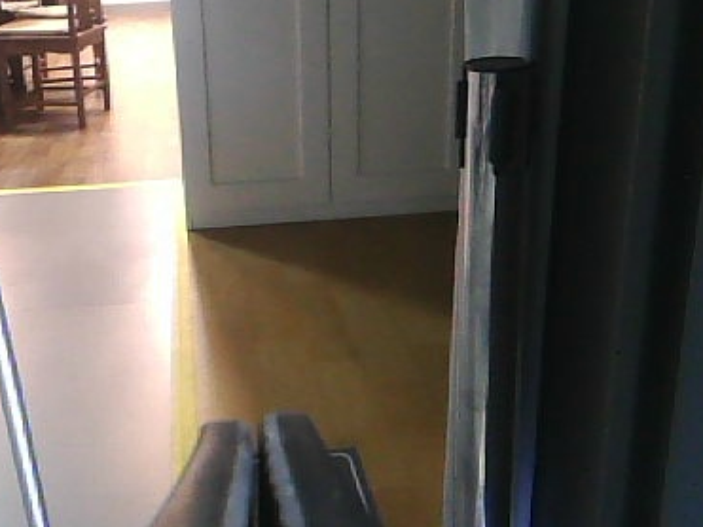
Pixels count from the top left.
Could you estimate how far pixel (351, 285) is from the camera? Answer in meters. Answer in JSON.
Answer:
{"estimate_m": 2.57}
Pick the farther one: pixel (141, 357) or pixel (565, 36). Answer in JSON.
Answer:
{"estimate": "pixel (141, 357)"}
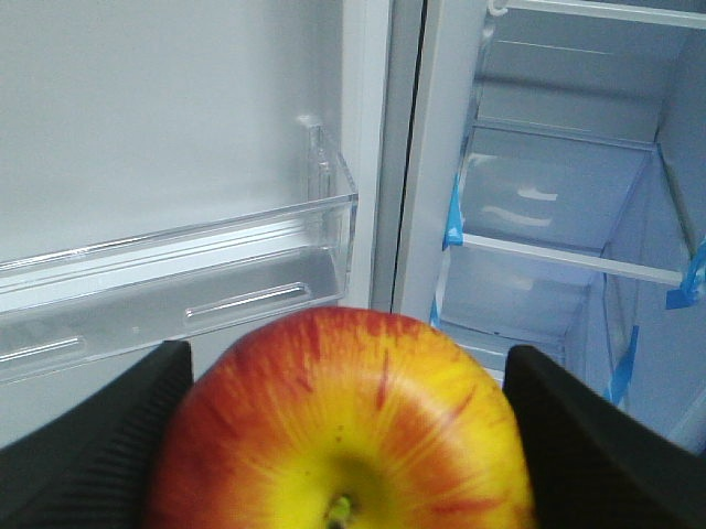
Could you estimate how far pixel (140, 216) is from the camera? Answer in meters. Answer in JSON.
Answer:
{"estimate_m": 0.36}
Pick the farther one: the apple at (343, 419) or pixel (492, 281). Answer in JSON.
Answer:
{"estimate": "pixel (492, 281)"}
